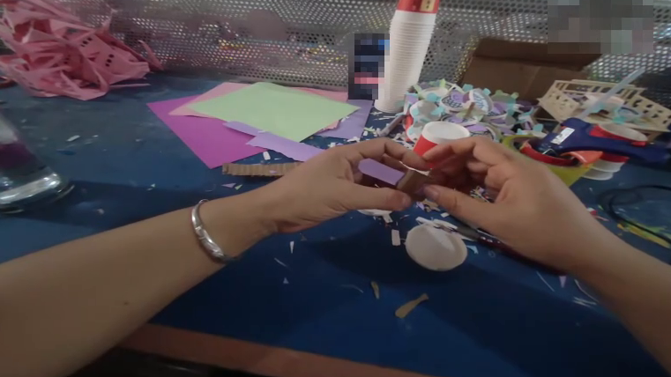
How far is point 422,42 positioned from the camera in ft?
1.295

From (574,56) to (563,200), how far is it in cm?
49.6

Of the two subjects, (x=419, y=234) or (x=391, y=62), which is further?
(x=391, y=62)

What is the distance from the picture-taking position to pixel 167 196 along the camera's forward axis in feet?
1.094

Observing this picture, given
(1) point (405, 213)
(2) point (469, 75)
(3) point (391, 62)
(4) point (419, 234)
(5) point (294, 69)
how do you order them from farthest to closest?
(5) point (294, 69) → (2) point (469, 75) → (3) point (391, 62) → (1) point (405, 213) → (4) point (419, 234)

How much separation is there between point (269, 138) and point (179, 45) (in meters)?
0.732

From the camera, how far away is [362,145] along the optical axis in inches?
8.94

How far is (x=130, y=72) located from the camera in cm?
55.8

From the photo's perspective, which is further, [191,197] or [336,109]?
[336,109]

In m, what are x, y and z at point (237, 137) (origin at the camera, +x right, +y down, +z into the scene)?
(-0.151, -0.105, 0.423)

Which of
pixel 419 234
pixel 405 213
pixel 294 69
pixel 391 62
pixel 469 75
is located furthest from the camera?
pixel 294 69

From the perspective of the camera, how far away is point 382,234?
298 mm

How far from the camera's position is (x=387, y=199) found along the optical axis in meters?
0.206

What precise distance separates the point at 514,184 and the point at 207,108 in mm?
515

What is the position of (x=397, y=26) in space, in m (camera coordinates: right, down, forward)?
(0.100, -0.346, 0.381)

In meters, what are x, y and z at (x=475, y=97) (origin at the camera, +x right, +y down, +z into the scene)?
(0.218, -0.185, 0.389)

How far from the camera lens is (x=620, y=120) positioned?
15.78 inches

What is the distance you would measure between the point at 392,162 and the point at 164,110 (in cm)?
46.4

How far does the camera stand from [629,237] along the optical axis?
1.017 ft

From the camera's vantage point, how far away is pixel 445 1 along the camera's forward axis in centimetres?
46.8

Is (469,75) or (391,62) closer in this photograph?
(391,62)

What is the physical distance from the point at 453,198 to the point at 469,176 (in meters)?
0.051

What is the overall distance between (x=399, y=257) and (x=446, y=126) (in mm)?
203
